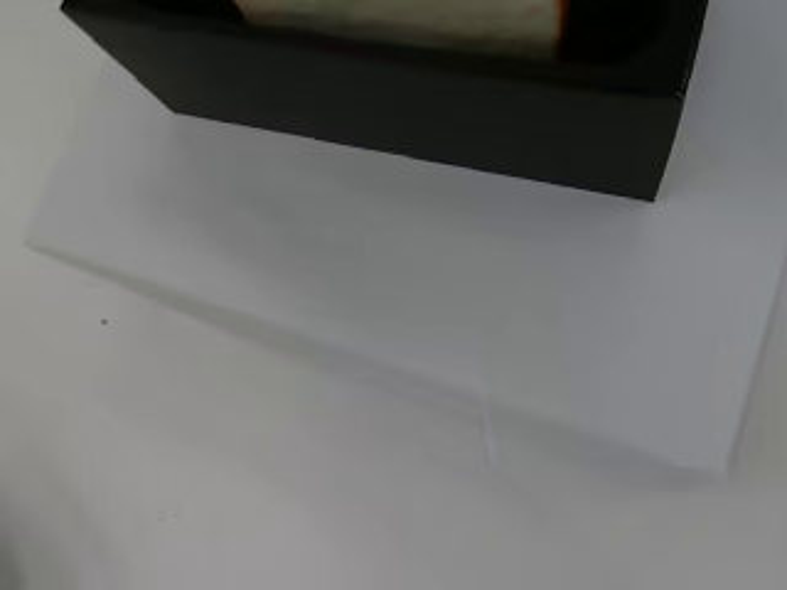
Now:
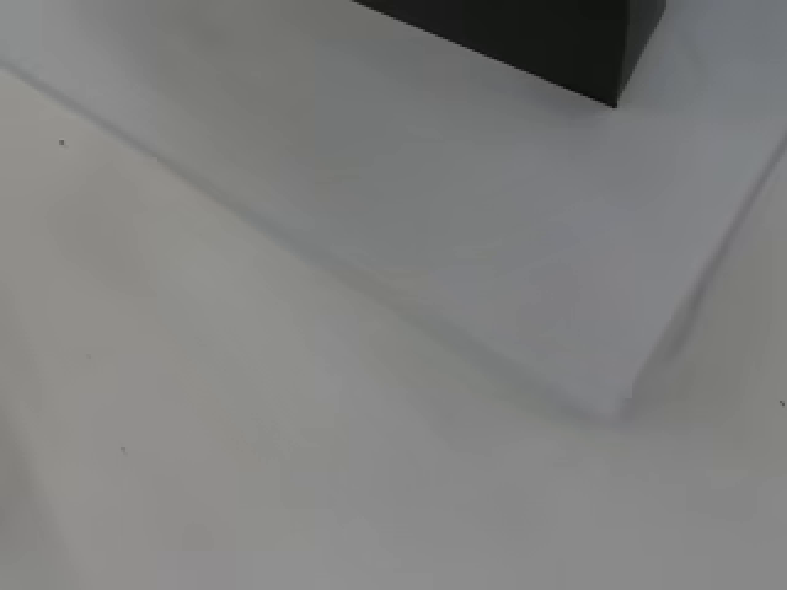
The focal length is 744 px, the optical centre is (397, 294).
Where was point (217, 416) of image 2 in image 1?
[299, 561]
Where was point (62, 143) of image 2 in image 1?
[105, 322]
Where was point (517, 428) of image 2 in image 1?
[599, 515]
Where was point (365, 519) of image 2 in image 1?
out of view
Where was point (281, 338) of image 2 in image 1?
[349, 469]
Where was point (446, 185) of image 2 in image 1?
[484, 297]
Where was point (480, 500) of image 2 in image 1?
out of view
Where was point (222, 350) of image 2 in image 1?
[293, 493]
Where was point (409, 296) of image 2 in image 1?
[468, 405]
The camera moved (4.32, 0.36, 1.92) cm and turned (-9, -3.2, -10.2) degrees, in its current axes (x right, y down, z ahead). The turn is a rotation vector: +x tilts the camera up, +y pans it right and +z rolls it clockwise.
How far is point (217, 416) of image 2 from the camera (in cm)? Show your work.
Same point in image 1: (299, 561)
Lens distortion: small
With the camera's turn undone = (299, 561) rotated by (9, 3.2, 10.2) degrees = (311, 418)
Disparity in x = 311 - 217 = 94 px
Pixels from centre = 311 - 397 = -86 px
Depth = (focal length * move right - pixels from centre * move ahead) / disparity = (744 * 4.32 - (-86) * 1.92) / 94 = (3214.08 - (-165.12)) / 94 = 3379.2 / 94 = 35.9 cm
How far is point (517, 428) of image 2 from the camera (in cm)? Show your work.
Same point in image 1: (599, 515)
Lens distortion: small
With the camera's turn undone = (599, 515) rotated by (9, 3.2, 10.2) degrees = (604, 430)
Disparity in x = 604 - 517 = 87 px
Pixels from centre = 604 - 397 = 207 px
Depth = (focal length * move right - pixels from centre * move ahead) / disparity = (744 * 4.32 - 207 * 1.92) / 87 = (3214.08 - 397.44) / 87 = 2816.64 / 87 = 32.4 cm
